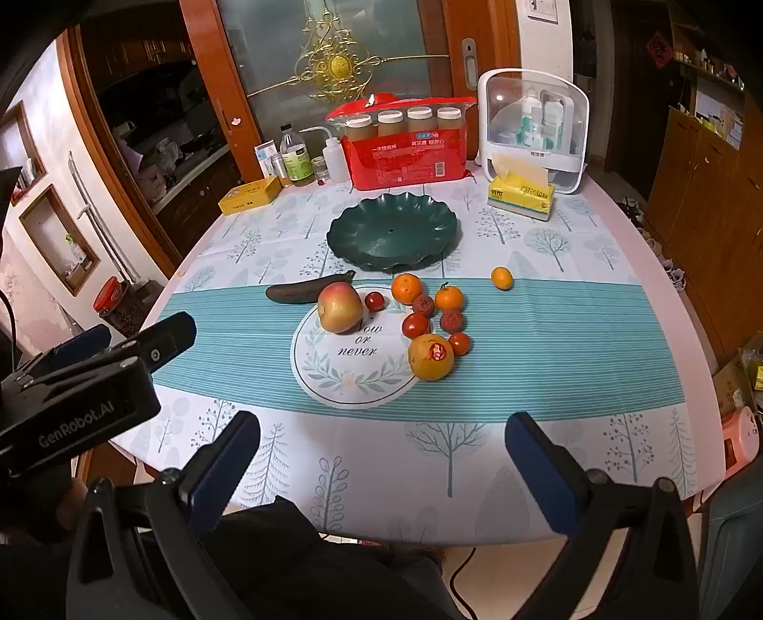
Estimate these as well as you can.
### the big orange at <406, 287>, width
No need to be exact. Tell me briefly.
The big orange at <406, 287> measures 0.04 m across.

### How broad is the apple at <340, 306>? No need to be exact. Tell me briefly.
The width of the apple at <340, 306> is 0.06 m.

### The yellow tissue pack at <520, 188> or the apple at <340, 306>: which one is farther away from the camera? Use a full sentence.
In terms of distance to the camera, between the yellow tissue pack at <520, 188> and the apple at <340, 306> the larger belongs to the yellow tissue pack.

### What is the Euclidean distance between the apple at <340, 306> and the big orange at <406, 287>? No need to be exact. Use a full sentence.
In the real scene, the apple at <340, 306> and the big orange at <406, 287> are separated by 0.10 m, point to point.

